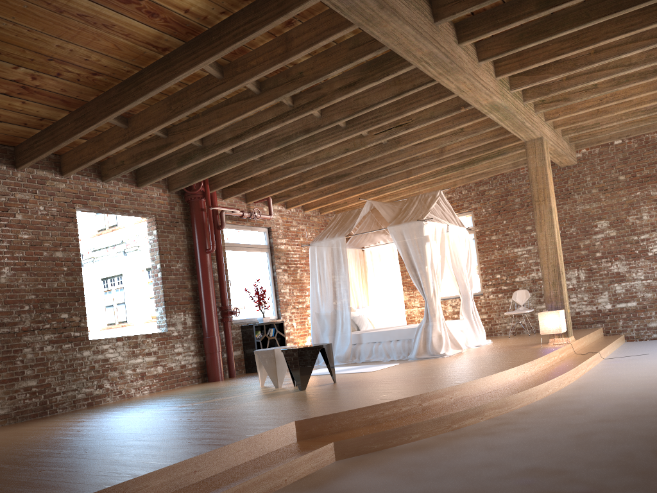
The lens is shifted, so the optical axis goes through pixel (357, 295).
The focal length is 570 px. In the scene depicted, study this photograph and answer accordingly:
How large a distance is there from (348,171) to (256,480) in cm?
724

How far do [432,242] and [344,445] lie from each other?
5.12 m

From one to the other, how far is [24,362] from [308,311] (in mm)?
5776

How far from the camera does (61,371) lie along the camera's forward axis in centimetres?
722

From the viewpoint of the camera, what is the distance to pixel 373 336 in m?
9.23

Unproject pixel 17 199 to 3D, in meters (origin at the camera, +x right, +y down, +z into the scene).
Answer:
(-4.21, -1.18, 7.02)

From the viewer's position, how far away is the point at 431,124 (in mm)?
8481

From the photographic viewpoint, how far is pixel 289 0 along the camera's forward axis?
4689 millimetres

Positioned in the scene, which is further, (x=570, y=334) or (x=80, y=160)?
(x=570, y=334)

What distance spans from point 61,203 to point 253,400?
3.91 meters

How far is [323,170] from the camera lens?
956 cm

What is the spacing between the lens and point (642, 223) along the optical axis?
10.2 metres

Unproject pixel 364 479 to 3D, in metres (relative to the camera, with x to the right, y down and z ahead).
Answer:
(0.06, 1.22, 3.75)

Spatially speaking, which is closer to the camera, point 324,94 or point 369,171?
point 324,94

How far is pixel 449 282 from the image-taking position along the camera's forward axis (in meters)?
12.3

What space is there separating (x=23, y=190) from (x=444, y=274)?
813cm

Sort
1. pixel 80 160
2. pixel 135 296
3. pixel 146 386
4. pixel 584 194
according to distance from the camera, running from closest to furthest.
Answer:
1. pixel 80 160
2. pixel 146 386
3. pixel 584 194
4. pixel 135 296

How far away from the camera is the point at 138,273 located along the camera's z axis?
25476 mm

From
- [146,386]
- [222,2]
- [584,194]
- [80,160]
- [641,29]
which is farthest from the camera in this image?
[584,194]

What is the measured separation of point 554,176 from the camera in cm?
1100

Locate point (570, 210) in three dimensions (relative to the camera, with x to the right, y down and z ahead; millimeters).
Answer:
(4091, -1624, 10870)

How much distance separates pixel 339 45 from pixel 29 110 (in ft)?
11.3

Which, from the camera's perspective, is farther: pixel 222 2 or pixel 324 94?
pixel 324 94
